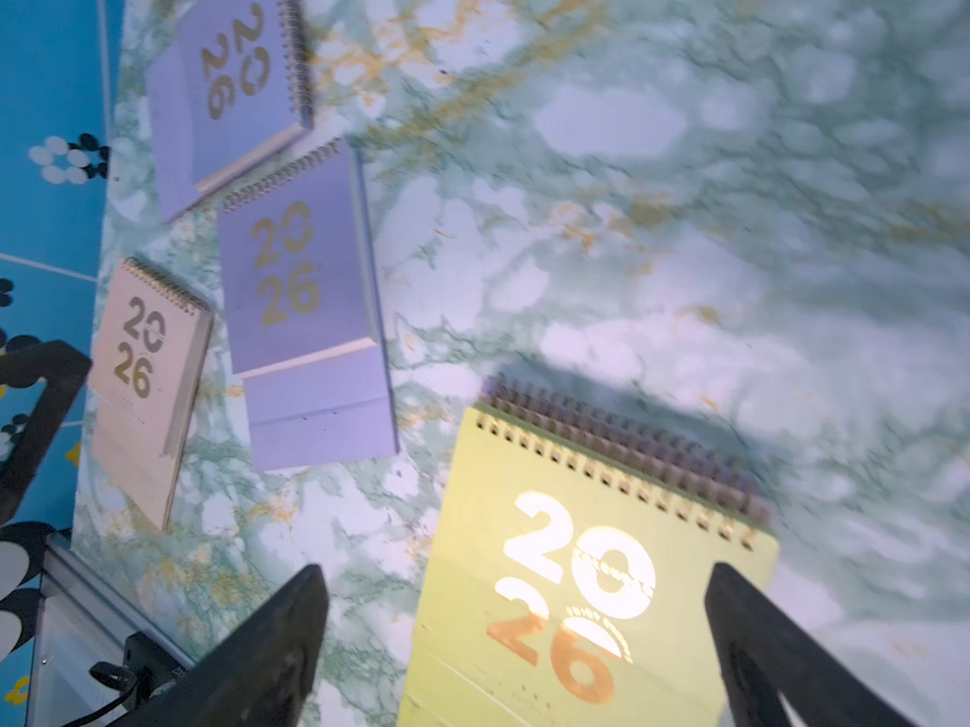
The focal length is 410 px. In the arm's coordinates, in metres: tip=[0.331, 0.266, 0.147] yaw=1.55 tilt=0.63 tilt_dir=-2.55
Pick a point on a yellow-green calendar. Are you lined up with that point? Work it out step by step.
Yellow-green calendar: at (593, 516)
Where the gripper would land if lowered straight down: (589, 484)
Gap right in the picture ≈ 0.001 m
Gap up in the picture ≈ -0.014 m
Picture right, in the arm's axes = (cos(yaw), sin(yaw)) = (cos(1.55), sin(1.55)) = (0.021, 1.000)
Picture up, in the arm's axes = (-sin(yaw), cos(yaw)) = (-1.000, 0.021)
Move = gap right × picture right + gap up × picture up = 0.001 × (0.021, 1.000) + (-0.014) × (-1.000, 0.021) = (0.014, 0.001) m
Goal = tip + move = (0.331, 0.266) + (0.014, 0.001) = (0.345, 0.267) m
Distance to move = √(0.014² + 0.001²) = 0.014 m
Lined up (within 0.02 m)? 0.014 < 0.02, so yes
